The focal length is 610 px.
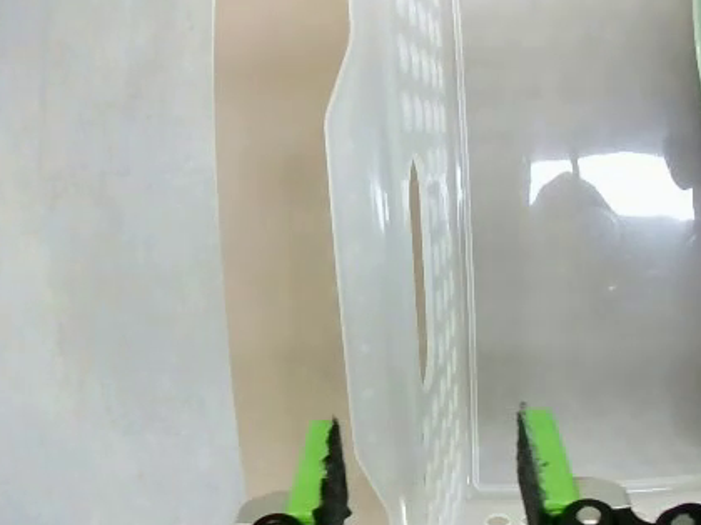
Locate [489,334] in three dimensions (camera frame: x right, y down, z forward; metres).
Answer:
(0.045, 0.023, 0.190)

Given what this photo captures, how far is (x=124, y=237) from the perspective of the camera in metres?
1.004

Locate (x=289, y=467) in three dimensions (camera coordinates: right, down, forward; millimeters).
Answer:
(-24, 77, 219)

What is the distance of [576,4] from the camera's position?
16.2 centimetres

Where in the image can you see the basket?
[378,192]

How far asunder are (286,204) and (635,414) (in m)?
0.137

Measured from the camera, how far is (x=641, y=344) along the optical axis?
0.178m

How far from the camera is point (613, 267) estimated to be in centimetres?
17.6

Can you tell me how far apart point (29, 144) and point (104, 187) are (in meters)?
0.209

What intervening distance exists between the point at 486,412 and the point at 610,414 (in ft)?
0.139

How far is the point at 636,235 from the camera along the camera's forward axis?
17.2 cm

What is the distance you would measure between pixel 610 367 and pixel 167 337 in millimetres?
875

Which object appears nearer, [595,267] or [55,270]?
[595,267]

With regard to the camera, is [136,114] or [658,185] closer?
[658,185]

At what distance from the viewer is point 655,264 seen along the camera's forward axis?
0.566ft

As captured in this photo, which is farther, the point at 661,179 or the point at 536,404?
the point at 536,404

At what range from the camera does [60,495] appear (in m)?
1.157

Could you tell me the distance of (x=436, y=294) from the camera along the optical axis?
0.168m
